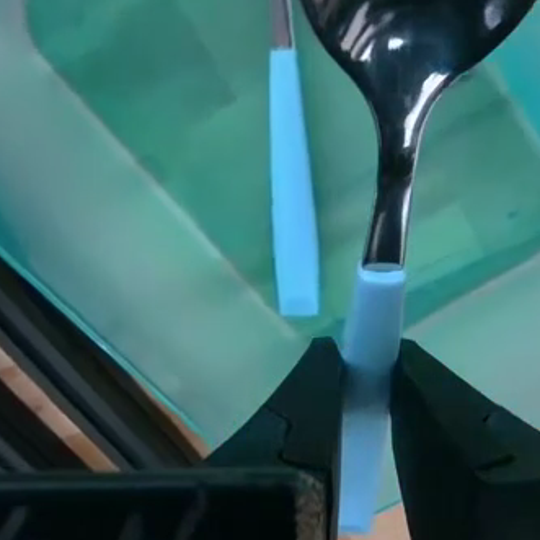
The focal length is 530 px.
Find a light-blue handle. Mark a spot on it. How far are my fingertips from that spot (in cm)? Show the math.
Where the fingertips would meet: at (365, 361), depth ≈ 11.0 cm
Light-blue handle: at (296, 234), depth ≈ 17.3 cm
Forward = object depth - fingertip depth = 17.3 - 11.0 = 6.3 cm
Right of the fingertips ≈ -1.7 cm
Down from the fingertips ≈ -3.1 cm
Distance = sqrt(forward^2 + right^2 + down^2) = sqrt(6.3^2 + (-1.7)^2 + (-3.1)^2) = 7.2 cm
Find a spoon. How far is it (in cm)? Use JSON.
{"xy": [407, 25], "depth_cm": 7.9}
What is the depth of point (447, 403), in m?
0.07
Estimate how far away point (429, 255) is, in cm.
18.6
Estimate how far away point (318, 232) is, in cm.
18.5
